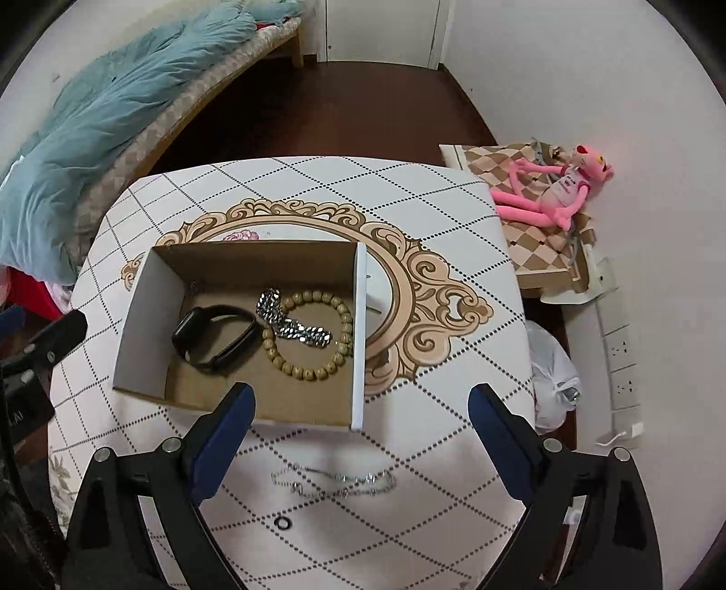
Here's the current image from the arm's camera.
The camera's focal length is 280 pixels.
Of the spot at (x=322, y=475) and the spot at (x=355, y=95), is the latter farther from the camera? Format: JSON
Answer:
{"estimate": true}
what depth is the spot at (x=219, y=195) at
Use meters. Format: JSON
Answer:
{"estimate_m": 0.292}
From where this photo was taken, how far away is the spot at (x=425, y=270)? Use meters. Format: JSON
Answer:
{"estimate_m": 0.259}
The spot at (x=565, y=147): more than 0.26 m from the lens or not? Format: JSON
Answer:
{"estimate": true}
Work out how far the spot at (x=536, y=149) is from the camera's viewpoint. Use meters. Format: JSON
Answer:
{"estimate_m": 0.619}
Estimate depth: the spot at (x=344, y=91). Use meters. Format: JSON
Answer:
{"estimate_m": 1.252}
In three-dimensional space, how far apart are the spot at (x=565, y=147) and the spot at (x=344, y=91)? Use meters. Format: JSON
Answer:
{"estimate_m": 1.253}
